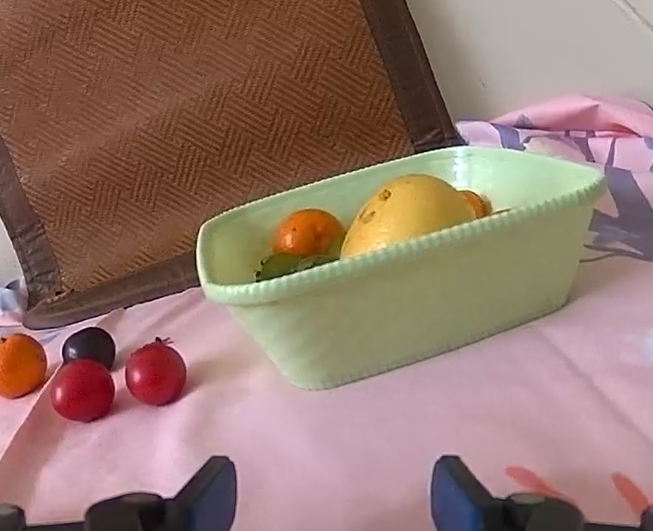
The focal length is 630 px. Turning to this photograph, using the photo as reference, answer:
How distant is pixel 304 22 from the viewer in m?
0.483

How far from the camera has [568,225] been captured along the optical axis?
0.244 m

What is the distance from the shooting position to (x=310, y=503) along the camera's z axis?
0.625ft

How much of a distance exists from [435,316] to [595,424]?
0.079 metres

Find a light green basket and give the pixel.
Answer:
(432, 299)

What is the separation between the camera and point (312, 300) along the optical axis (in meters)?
0.228

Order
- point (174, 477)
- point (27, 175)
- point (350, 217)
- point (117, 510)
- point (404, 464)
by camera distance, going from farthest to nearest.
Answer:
point (27, 175), point (350, 217), point (174, 477), point (404, 464), point (117, 510)

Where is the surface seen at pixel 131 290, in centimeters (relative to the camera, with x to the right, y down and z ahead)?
(-14.7, 1.7, 46.7)

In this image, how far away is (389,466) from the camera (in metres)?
0.199

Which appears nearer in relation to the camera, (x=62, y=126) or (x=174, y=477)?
(x=174, y=477)

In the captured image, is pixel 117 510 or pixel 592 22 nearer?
pixel 117 510

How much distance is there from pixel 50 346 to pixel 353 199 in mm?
228

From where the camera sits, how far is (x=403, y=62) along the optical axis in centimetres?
49.4

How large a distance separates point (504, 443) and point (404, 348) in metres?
0.067

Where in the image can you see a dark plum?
(89, 346)

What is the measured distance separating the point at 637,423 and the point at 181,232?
418 millimetres

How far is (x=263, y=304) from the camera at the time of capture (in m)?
0.228

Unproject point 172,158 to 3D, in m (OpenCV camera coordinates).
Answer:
(-0.127, -0.090, 0.515)

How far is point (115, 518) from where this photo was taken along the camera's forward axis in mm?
87

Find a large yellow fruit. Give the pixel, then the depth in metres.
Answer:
(412, 214), 0.253 metres
